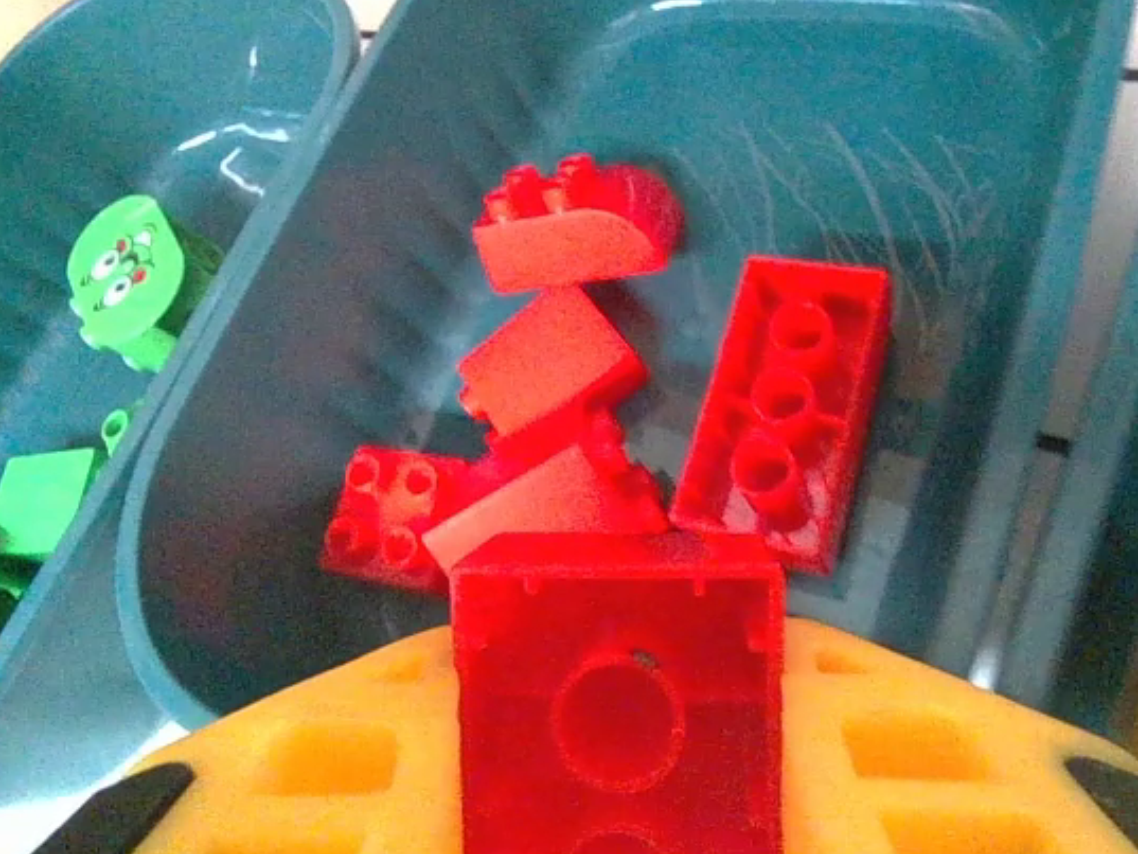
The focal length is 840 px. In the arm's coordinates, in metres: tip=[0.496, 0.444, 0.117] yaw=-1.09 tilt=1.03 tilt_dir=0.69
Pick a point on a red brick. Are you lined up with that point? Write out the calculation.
Red brick: at (615, 696)
Going straight down, the gripper lands at: (617, 673)
Gap right in the image ~ 0.006 m
Gap up in the image ~ -0.005 m
Image right, in the arm's axes = (cos(yaw), sin(yaw)) = (cos(-1.09), sin(-1.09)) = (0.462, -0.887)
Image up, in the arm's axes = (-sin(yaw), cos(yaw)) = (0.887, 0.462)
Move = gap right * image right + gap up * image up = 0.006 * (0.462, -0.887) + (-0.005) * (0.887, 0.462) = (-0.002, -0.008) m
New position = tip + move = (0.496, 0.444) + (-0.002, -0.008) = (0.494, 0.436) m
Length of the move = sqrt((-0.002)**2 + (-0.008)**2) = 0.008 m
Lined up (within 0.02 m)? 0.008 < 0.02, so yes
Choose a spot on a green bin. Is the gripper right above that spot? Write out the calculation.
Green bin: at (51, 123)
Going straight down, the gripper lands at: (617, 673)
Gap right in the image ~ -0.221 m
Gap up in the image ~ 0.208 m
Image right, in the arm's axes = (cos(yaw), sin(yaw)) = (cos(-1.09), sin(-1.09)) = (0.462, -0.887)
Image up, in the arm's axes = (-sin(yaw), cos(yaw)) = (0.887, 0.462)
Move = gap right * image right + gap up * image up = -0.221 * (0.462, -0.887) + 0.208 * (0.887, 0.462) = (0.082, 0.292) m
New position = tip + move = (0.496, 0.444) + (0.082, 0.292) = (0.578, 0.736) m
Length of the move = sqrt(0.082**2 + 0.292**2) = 0.303 m
Lined up (within 0.02 m)? 0.303 >= 0.02, so no
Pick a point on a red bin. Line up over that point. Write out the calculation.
Red bin: at (876, 60)
Going straight down, the gripper lands at: (617, 673)
Gap right in the image ~ 0.050 m
Gap up in the image ~ 0.170 m
Image right, in the arm's axes = (cos(yaw), sin(yaw)) = (cos(-1.09), sin(-1.09)) = (0.462, -0.887)
Image up, in the arm's axes = (-sin(yaw), cos(yaw)) = (0.887, 0.462)
Move = gap right * image right + gap up * image up = 0.050 * (0.462, -0.887) + 0.170 * (0.887, 0.462) = (0.174, 0.034) m
New position = tip + move = (0.496, 0.444) + (0.174, 0.034) = (0.670, 0.478) m
Length of the move = sqrt(0.174**2 + 0.034**2) = 0.177 m
Lined up already (within 0.02 m)? 0.177 >= 0.02, so no
